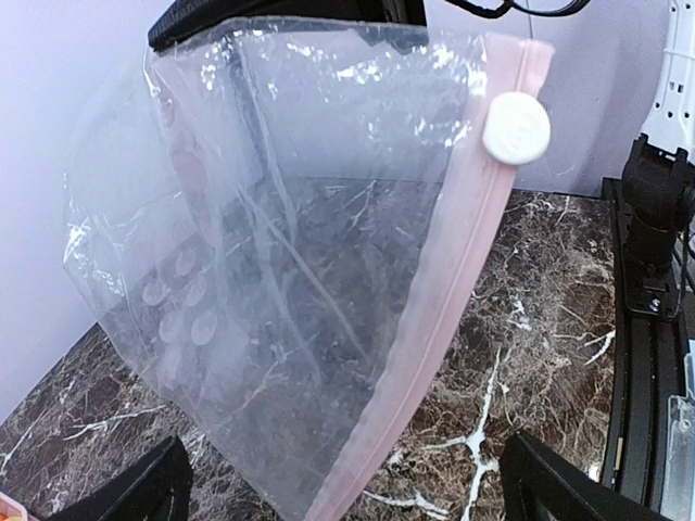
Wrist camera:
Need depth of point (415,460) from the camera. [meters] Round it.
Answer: about 0.27 m
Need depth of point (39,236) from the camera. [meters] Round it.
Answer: about 0.47 m
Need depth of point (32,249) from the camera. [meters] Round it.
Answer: about 0.46 m
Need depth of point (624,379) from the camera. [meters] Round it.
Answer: about 0.26 m
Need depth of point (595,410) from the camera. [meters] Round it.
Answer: about 0.25 m
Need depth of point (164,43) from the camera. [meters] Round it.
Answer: about 0.12 m
